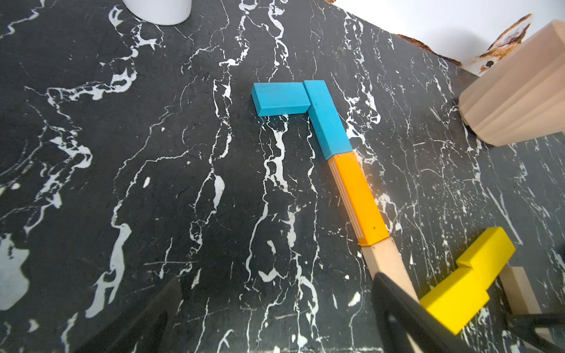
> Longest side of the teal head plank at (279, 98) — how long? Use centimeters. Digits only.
6.1
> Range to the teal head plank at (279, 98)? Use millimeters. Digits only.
208
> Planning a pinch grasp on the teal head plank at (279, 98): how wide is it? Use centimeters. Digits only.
3.3
